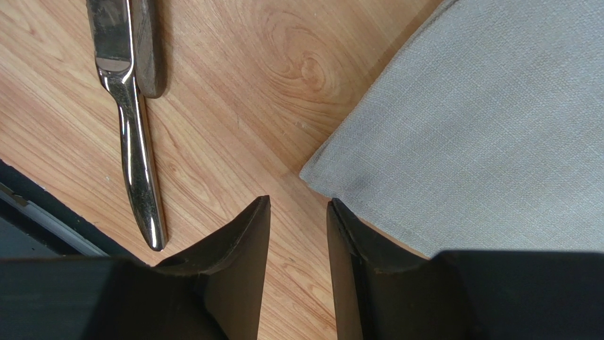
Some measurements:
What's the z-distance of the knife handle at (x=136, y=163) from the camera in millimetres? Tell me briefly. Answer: Around 163 mm.
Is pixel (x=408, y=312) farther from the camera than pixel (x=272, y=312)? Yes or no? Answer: no
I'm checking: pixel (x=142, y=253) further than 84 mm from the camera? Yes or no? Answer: yes
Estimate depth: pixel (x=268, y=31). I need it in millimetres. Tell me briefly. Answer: 135 mm.
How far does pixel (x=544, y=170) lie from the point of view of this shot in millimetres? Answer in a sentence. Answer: It's 153 mm away.
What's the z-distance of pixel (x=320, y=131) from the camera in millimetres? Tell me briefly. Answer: 154 mm from the camera.
